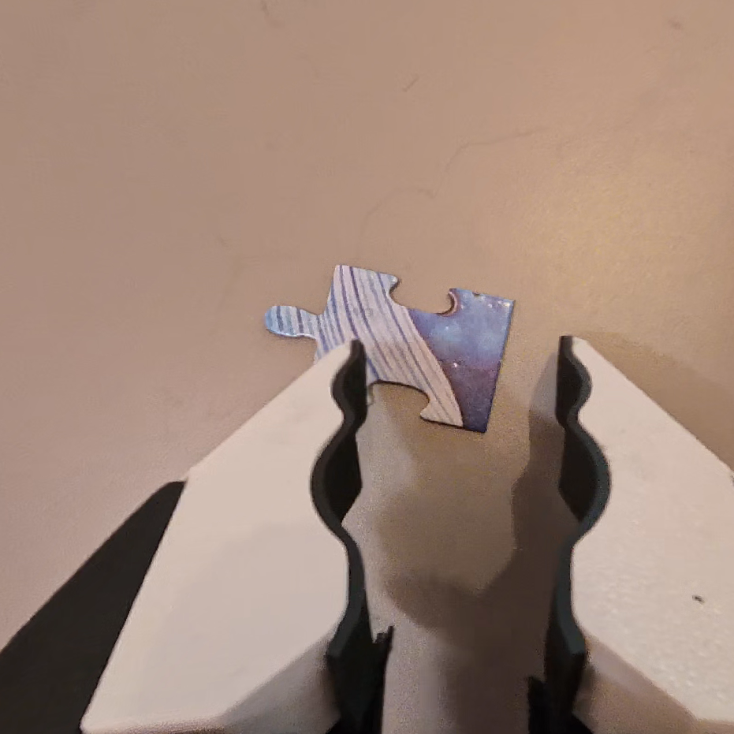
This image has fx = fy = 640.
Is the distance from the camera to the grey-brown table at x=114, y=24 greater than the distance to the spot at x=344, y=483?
yes
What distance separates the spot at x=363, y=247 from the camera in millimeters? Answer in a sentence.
I'd say 168 mm.
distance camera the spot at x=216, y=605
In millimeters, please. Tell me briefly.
Depth: 75 mm.
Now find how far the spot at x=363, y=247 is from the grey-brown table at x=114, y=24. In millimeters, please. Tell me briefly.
approx 92 mm
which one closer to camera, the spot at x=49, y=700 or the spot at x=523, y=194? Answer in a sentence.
The spot at x=49, y=700 is nearer the lens.
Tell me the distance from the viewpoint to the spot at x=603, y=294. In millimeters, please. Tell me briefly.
153 mm or so.
